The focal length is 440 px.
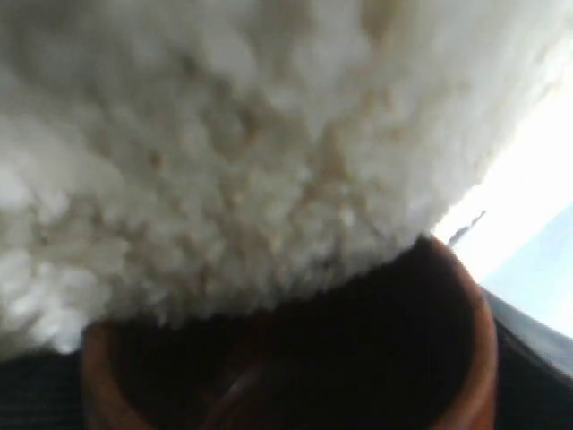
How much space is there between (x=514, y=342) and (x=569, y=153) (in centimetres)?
21.9

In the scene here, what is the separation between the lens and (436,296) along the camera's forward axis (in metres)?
0.098

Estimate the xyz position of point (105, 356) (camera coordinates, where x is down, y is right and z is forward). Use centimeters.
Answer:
(2.6, -3.0, 7.3)

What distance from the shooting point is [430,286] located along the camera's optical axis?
100 mm

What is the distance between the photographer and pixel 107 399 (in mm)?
67

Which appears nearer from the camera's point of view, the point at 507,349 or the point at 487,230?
the point at 507,349

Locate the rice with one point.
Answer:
[233,160]

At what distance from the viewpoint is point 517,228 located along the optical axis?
1.083 feet

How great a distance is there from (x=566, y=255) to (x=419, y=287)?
1.567 ft

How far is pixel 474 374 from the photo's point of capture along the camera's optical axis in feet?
0.235

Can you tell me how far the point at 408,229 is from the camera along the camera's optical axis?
0.094 metres

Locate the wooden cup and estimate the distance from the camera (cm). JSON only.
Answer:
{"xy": [467, 333], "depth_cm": 8.4}

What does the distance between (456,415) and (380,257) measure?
3.9cm

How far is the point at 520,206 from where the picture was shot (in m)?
0.284

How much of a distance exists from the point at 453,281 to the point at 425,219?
14mm

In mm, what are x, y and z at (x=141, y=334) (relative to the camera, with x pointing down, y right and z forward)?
(28, -29, 90)

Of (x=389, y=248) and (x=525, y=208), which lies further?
(x=525, y=208)

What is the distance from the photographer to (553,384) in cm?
7.1
